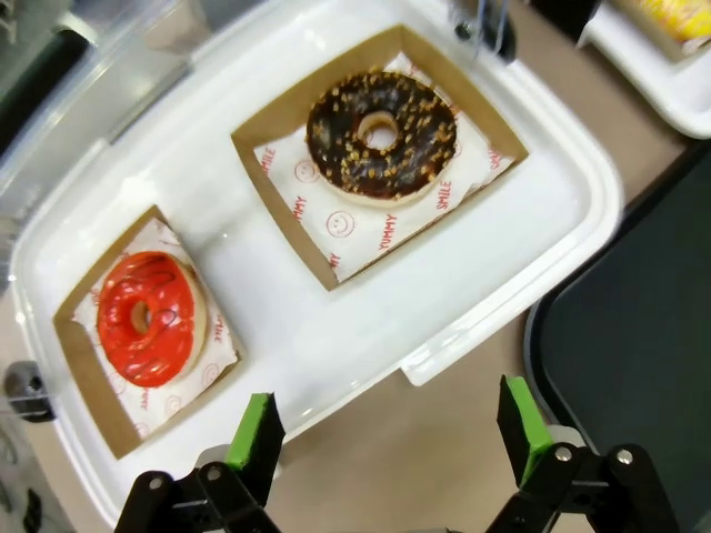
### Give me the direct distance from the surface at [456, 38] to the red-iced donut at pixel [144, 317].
11.5 inches

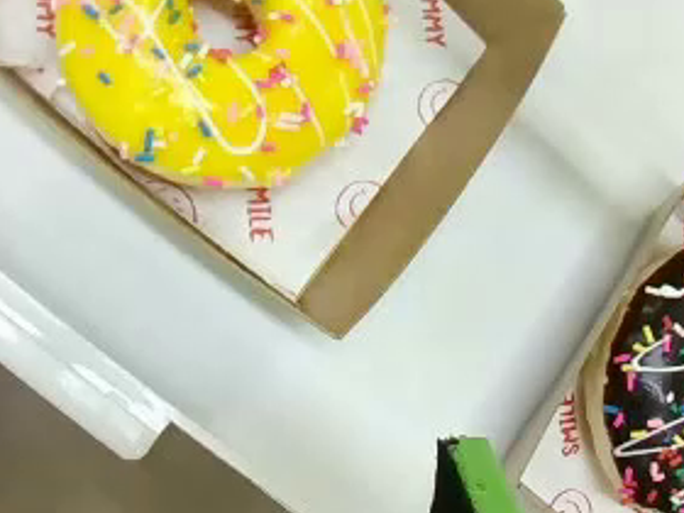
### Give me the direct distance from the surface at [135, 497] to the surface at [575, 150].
7.2 inches

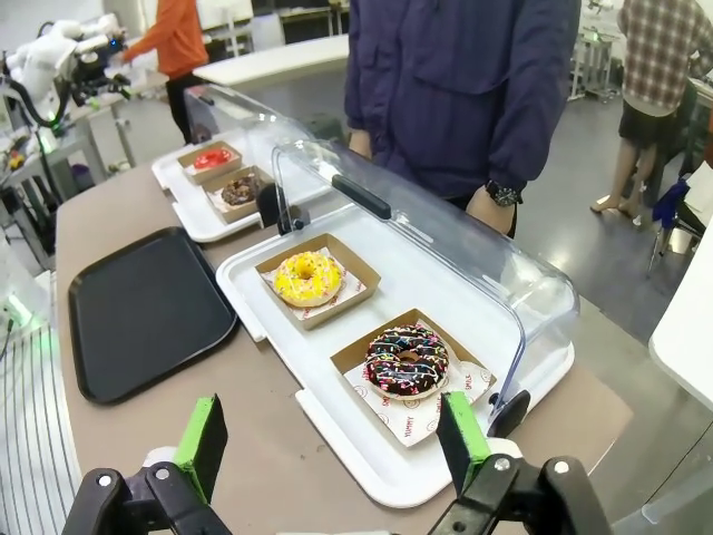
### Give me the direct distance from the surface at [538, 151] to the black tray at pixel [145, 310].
27.7 inches

